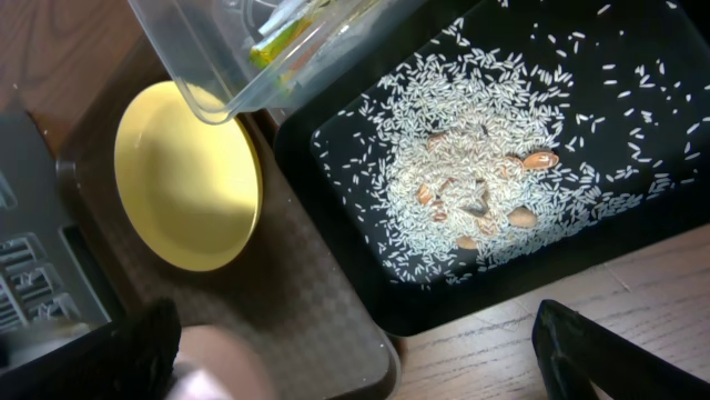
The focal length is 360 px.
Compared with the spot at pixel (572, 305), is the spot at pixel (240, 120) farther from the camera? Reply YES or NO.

YES.

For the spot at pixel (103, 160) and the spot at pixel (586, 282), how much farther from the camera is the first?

Roughly 16.6 centimetres.

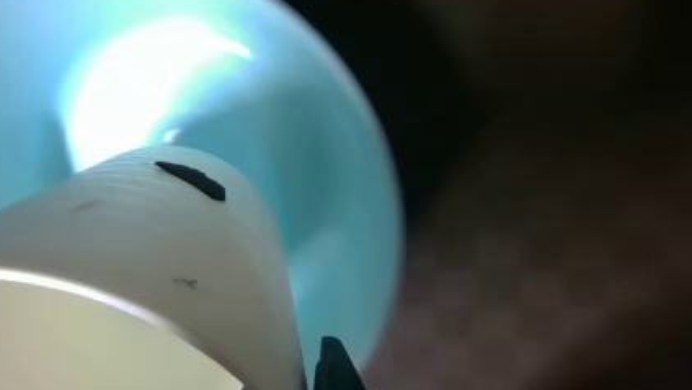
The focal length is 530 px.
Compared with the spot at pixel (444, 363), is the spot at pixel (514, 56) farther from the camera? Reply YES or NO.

NO.

